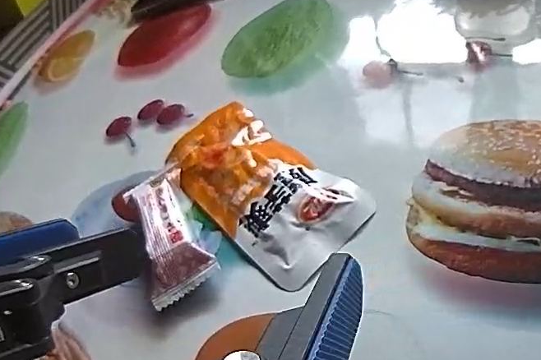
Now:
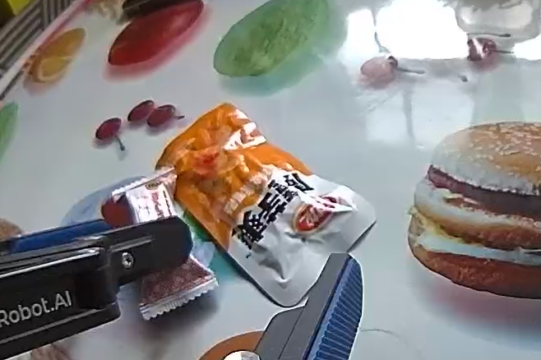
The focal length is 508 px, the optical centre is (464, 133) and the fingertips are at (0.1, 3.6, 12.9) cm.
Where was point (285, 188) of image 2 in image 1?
[290, 180]
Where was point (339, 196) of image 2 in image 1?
[341, 188]
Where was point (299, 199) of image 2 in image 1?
[303, 191]
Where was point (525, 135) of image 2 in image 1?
[518, 132]
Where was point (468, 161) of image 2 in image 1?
[463, 156]
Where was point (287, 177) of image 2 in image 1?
[292, 170]
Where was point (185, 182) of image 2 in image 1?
[193, 176]
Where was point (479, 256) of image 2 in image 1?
[473, 243]
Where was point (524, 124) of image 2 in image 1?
[517, 122]
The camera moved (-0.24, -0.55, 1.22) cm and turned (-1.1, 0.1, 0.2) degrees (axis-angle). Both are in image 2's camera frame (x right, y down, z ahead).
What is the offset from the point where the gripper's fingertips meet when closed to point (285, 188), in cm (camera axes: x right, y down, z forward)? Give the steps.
Match in image 1: (290, 180)
Lens distortion: small
With the camera's turn undone = (290, 180) rotated by (1.1, -0.1, -0.2) degrees = (289, 171)
Shift in y = 171 - 188 = -17 px
Pixels from centre = 171 - 133 = 38 px
Depth = (focal length · move down - pixels from centre · move ahead) / shift = (508 · (-0.55) - 38 · 1.22) / (-17) = (-279.4 - 46.36) / (-17) = -325.76 / (-17) = 19.2 cm
Right of the camera ≈ -7.1 cm
Down from the camera ≈ 2.2 cm
Offset = (right, down, depth) - fingertips = (-7.1, 2.2, 19.2) - (0.1, 3.6, 12.9) = (-7.2, -1.4, 6.3) cm
Between the fingers? no
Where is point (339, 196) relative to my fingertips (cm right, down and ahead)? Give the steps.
Match in image 1: (341, 188)
Lens distortion: small
With the camera's turn undone = (341, 188) rotated by (1.1, -0.1, -0.2) degrees = (340, 179)
Shift in y = 179 - 196 = -17 px
Pixels from centre = 179 - 133 = 46 px
Depth = (focal length · move down - pixels from centre · move ahead) / shift = (508 · (-0.55) - 46 · 1.22) / (-17) = (-279.4 - 56.12) / (-17) = -335.52 / (-17) = 19.7 cm
Right of the camera ≈ -5.0 cm
Down from the camera ≈ 2.5 cm
Offset = (right, down, depth) - fingertips = (-5.0, 2.5, 19.7) - (0.1, 3.6, 12.9) = (-5.1, -1.1, 6.8) cm
Between the fingers? no
